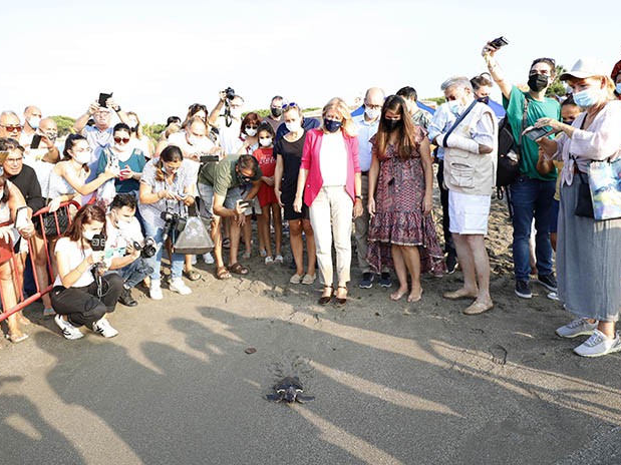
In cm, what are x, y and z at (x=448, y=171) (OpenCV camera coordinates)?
(122, -54, 438)

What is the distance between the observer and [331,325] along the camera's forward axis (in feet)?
14.0

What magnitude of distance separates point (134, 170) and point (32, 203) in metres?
1.15

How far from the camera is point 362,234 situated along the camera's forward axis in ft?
17.1

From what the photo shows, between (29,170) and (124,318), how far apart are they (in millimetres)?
1583

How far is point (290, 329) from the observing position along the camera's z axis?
166 inches

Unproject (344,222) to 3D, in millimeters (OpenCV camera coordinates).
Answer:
(319, -90, 4618)

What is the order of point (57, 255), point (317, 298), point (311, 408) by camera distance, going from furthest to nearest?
point (317, 298) → point (57, 255) → point (311, 408)

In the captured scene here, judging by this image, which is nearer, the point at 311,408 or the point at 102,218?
the point at 311,408

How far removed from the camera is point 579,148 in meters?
3.35

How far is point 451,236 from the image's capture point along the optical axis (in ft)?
16.6

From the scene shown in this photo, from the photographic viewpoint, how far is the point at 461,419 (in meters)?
2.92

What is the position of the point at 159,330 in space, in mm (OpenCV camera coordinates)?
(-1329, 858, 4247)

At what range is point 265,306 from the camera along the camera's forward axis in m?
4.73

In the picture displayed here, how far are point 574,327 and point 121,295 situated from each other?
4.01 metres

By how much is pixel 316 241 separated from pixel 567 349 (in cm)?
224

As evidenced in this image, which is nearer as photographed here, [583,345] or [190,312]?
[583,345]

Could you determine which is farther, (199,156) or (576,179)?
(199,156)

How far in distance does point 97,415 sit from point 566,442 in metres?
2.72

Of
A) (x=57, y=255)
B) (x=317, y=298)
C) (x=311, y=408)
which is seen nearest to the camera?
(x=311, y=408)

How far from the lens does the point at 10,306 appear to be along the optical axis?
4088mm

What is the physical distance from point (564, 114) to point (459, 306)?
2.01 m

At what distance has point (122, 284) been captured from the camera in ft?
14.6
